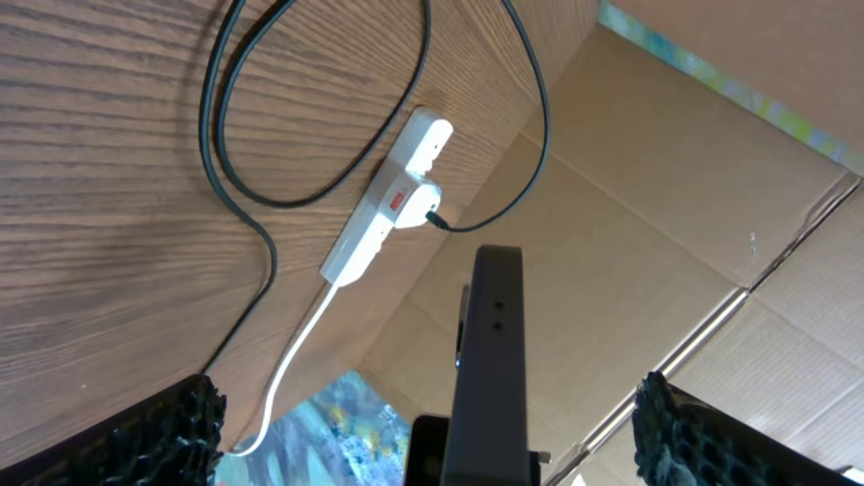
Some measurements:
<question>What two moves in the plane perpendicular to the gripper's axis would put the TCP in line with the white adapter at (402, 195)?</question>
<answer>left by 2.8cm, then down by 6.7cm</answer>
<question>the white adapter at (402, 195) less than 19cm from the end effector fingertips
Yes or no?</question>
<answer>no</answer>
